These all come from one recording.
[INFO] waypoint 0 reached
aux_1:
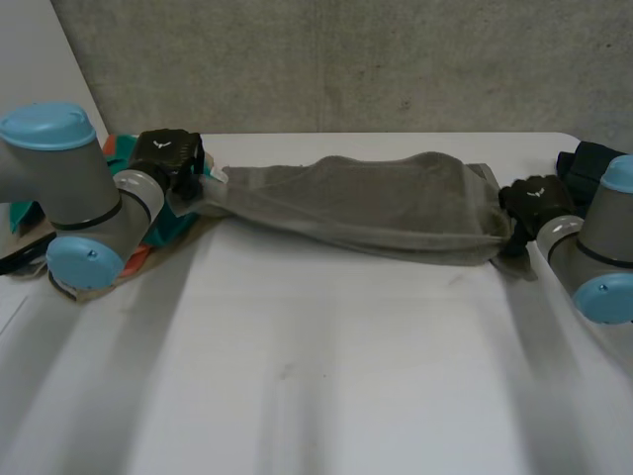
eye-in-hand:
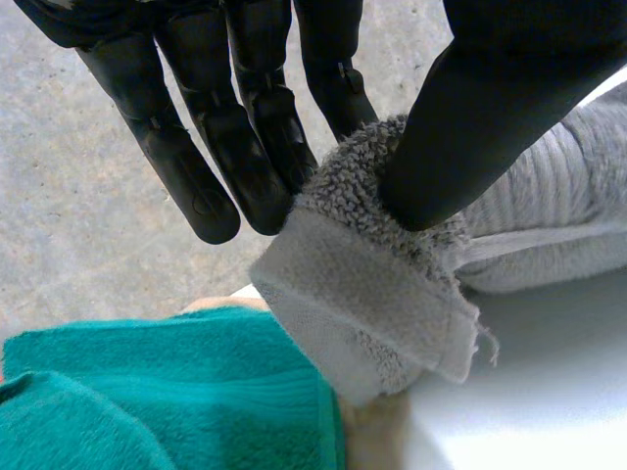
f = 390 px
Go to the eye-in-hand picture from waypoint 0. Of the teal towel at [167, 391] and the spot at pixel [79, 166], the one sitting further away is the spot at pixel [79, 166].
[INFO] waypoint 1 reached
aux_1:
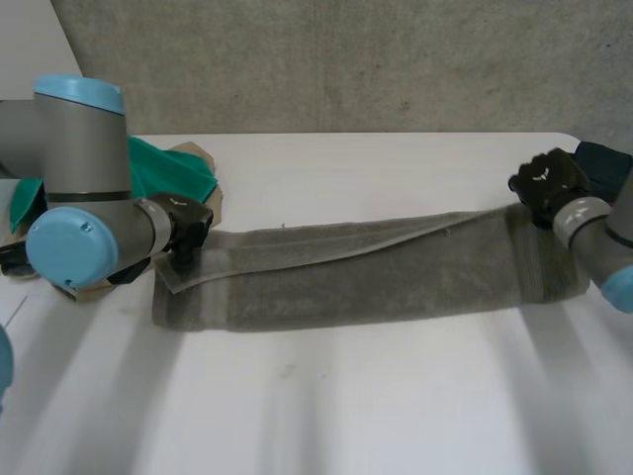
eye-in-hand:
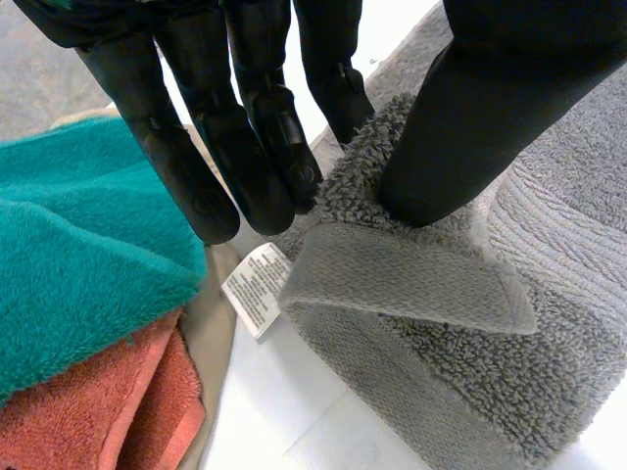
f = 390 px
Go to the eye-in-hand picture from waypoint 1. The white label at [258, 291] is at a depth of 22.5 cm.
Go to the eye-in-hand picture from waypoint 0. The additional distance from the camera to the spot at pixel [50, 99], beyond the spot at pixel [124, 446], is 29.3 cm.
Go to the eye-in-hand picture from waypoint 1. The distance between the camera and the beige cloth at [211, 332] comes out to 21.9 cm.
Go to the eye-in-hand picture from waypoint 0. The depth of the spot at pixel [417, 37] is 52.4 cm.
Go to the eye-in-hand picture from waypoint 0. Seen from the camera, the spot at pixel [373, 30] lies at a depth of 51.0 cm.
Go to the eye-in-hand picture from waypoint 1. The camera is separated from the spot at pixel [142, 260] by 19.6 cm.
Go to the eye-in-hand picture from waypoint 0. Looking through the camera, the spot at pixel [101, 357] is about 24.8 cm away.
